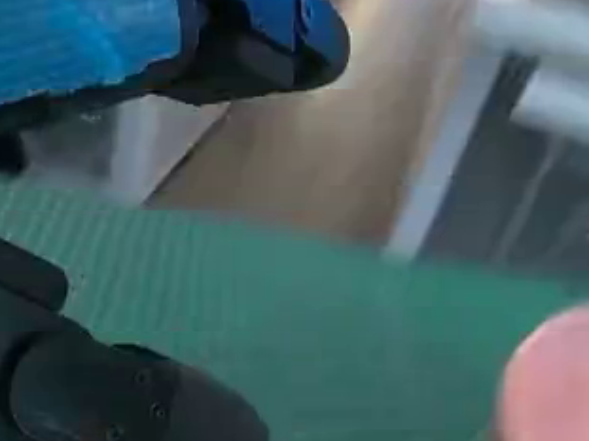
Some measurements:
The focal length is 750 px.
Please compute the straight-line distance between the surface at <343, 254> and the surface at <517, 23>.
36.2 centimeters.

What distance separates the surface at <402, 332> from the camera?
42.5 centimeters.

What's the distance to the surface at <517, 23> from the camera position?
72.2 centimeters.

